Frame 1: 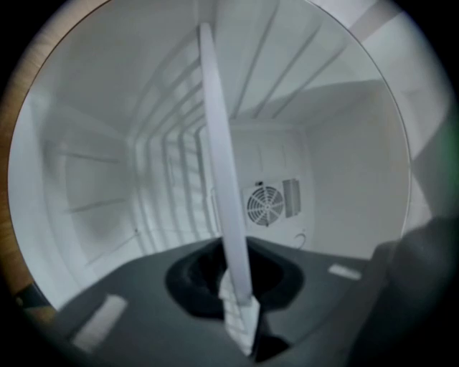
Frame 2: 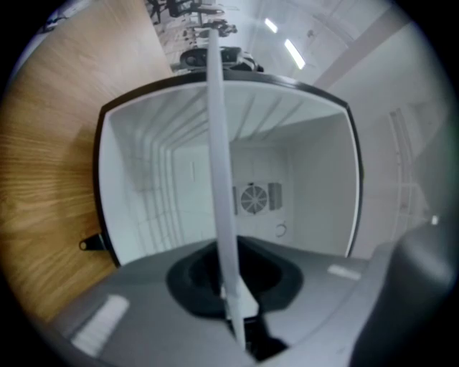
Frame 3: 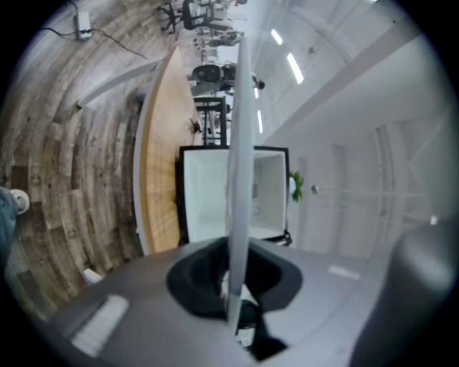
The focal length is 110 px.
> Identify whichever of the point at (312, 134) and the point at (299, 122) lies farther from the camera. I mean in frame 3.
the point at (312, 134)
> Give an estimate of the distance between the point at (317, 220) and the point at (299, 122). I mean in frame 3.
2574 millimeters
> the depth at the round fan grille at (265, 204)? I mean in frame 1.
211 millimeters
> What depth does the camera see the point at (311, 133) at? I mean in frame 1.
192 millimeters
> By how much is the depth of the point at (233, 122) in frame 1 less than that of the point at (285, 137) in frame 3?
1743 millimeters
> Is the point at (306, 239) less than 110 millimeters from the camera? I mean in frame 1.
no
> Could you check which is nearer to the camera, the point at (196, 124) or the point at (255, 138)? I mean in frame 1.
the point at (196, 124)
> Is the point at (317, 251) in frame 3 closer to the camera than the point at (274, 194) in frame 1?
no
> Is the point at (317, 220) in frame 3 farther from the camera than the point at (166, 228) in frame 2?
yes
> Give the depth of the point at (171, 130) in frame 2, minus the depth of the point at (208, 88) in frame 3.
-1257 millimeters
